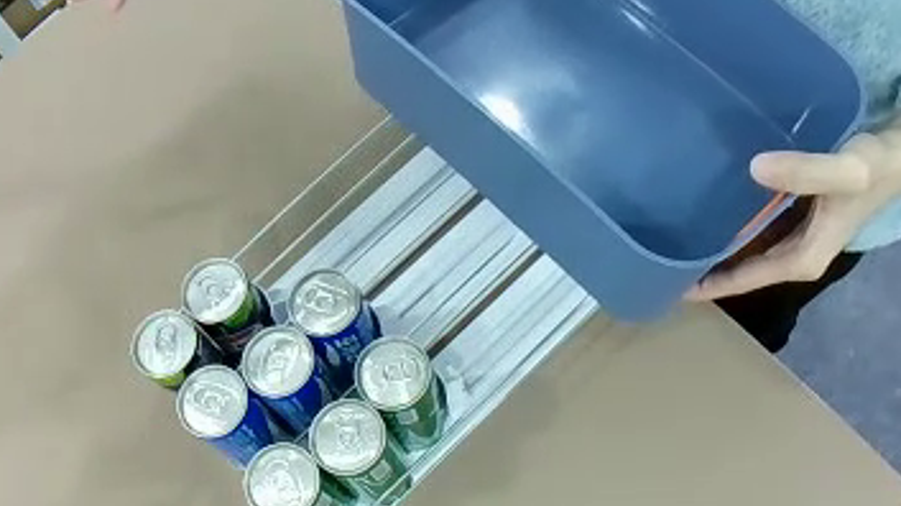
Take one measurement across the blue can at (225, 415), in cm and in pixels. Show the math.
True size: about 4.6 cm
Opposite edges: (200, 435), (252, 394)
Apparent size = sqrt((252 - 200)^2 + (435 - 394)^2) = 66 px
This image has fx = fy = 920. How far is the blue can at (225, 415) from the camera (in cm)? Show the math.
Depth = focal length * true size / apparent size = 920 * 4.6 / 66 = 64.1 cm
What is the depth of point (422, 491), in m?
0.73
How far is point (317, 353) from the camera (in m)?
0.64
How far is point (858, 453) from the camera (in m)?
0.70
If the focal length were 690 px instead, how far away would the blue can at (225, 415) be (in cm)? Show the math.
Depth = focal length * true size / apparent size = 690 * 4.6 / 66 = 48.1 cm
